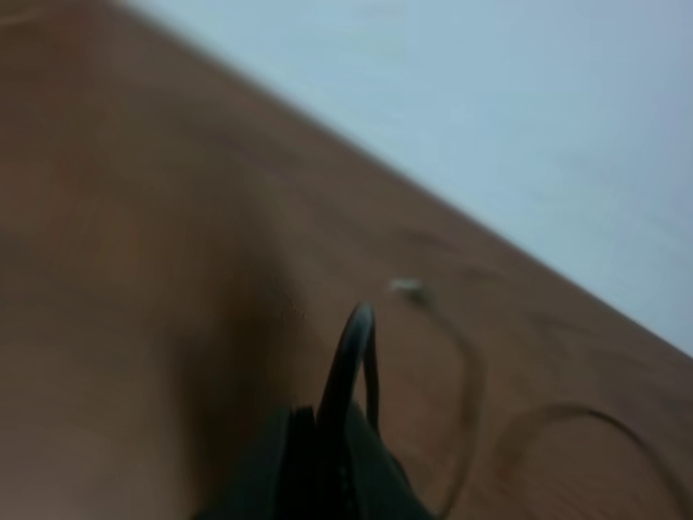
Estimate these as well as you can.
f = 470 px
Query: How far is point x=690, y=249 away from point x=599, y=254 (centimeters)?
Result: Approximately 9.6 centimeters.
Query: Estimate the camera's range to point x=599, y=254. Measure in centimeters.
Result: 64.1 centimeters or so.
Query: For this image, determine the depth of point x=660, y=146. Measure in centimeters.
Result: Looks like 52.1 centimeters.
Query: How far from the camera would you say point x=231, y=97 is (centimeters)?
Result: Estimated at 59.7 centimeters.
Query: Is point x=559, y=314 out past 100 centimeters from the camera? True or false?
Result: false
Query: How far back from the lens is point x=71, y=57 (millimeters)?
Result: The depth is 523 millimeters.
